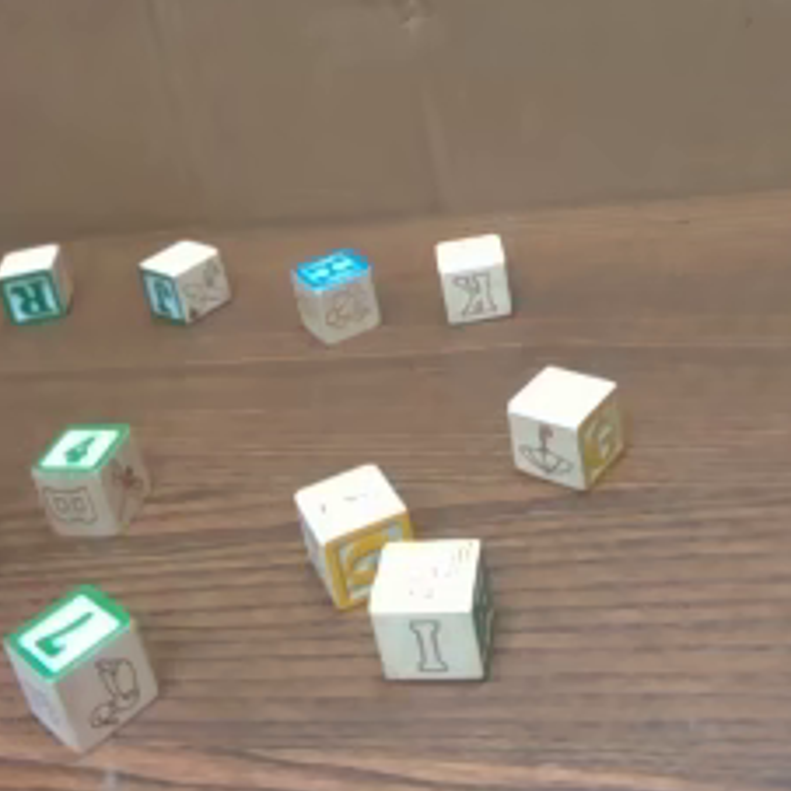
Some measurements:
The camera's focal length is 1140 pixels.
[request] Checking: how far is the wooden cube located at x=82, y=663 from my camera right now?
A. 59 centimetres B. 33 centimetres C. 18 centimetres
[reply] B.
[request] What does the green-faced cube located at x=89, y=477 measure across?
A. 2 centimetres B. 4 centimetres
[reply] B.
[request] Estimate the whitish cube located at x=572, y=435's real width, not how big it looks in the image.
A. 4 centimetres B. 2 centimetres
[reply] A.
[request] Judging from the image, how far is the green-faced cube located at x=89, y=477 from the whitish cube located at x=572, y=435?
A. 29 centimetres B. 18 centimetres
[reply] B.
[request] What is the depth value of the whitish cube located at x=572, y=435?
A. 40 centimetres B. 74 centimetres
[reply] A.
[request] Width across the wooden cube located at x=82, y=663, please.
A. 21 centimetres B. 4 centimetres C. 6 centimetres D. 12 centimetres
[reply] B.
